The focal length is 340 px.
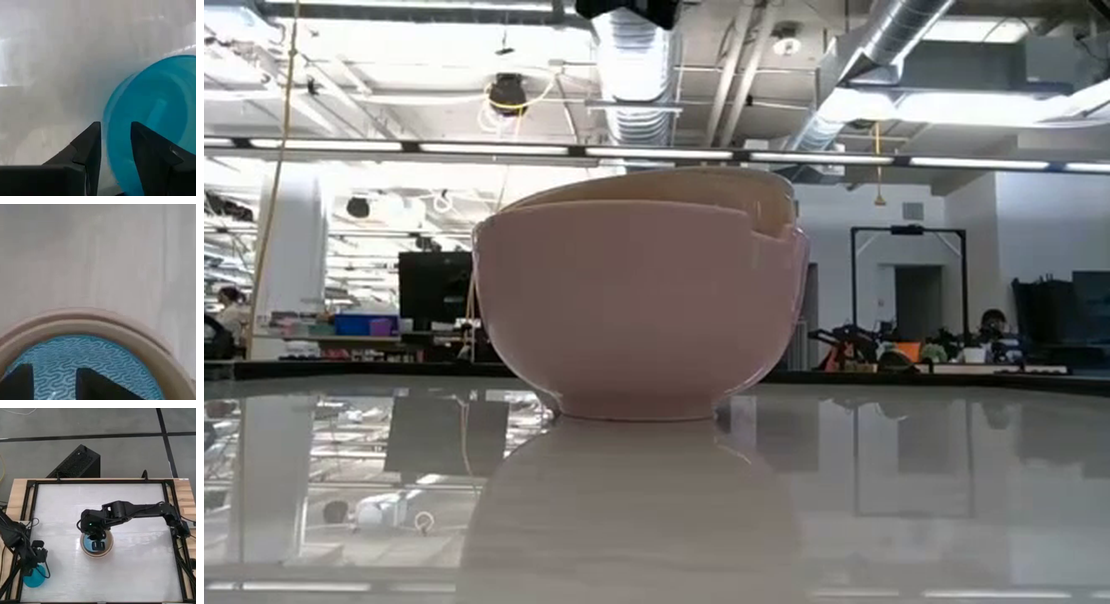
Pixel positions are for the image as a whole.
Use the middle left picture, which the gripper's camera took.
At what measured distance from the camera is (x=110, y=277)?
37.1 cm

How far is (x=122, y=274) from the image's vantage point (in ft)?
1.226

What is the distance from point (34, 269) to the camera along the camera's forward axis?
1.192ft

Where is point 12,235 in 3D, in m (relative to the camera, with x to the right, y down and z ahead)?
(-0.094, -0.073, 0.370)

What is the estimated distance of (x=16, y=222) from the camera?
0.375m

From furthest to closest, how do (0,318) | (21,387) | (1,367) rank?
1. (0,318)
2. (1,367)
3. (21,387)

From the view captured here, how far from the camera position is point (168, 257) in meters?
0.385

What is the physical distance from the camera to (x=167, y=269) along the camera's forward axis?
1.252 feet

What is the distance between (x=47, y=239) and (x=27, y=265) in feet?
0.118

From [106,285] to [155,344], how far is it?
0.124 m

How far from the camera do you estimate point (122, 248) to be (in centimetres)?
38.1

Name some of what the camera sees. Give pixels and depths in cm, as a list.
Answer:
- light-blue patterned bowl (56, 397): 23.5 cm

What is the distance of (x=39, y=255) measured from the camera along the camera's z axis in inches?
14.49

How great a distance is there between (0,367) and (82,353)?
0.194 feet

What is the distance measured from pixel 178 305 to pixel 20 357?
0.628 ft

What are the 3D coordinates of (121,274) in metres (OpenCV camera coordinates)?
(0.022, -0.028, 0.374)

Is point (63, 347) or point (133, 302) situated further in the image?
point (133, 302)

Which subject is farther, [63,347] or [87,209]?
[87,209]
